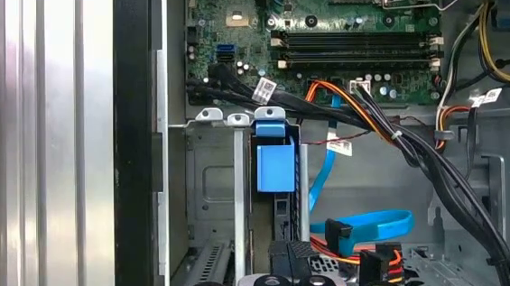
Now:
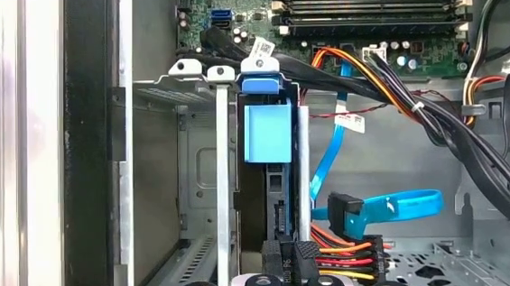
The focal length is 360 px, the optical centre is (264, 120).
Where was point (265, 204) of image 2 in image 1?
[273, 224]
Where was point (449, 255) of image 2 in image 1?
[423, 259]
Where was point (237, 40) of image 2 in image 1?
[240, 71]
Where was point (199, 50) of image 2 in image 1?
[206, 80]
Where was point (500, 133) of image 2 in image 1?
[465, 156]
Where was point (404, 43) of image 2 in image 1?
[386, 76]
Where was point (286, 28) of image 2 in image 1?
[284, 63]
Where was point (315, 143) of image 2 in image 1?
[308, 162]
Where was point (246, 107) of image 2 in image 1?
[259, 147]
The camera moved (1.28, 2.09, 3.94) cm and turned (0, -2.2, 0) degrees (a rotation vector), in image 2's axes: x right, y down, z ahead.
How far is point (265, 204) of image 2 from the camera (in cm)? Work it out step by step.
In image 1: (273, 224)
Lens distortion: small
Corrected for the turn = (273, 224) rotated by (0, 2.2, 0) degrees = (287, 224)
Parallax in x = 287 − 265 = 22 px
Pixels from centre = 287 − 264 = 23 px
Depth = (focal length × move right − pixels from centre × move ahead) / parallax = (360 × 1.28 − 23 × 3.94) / 22 = (460.8 − 90.62) / 22 = 370.18 / 22 = 16.8 cm
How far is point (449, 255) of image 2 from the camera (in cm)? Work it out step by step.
In image 1: (423, 259)
Lens distortion: small
Corrected for the turn = (423, 259) rotated by (0, 2.2, 0) degrees = (440, 262)
Parallax in x = 440 − 449 = -9 px, too small to triangulate
Depth by eye ≈ 29.0 cm
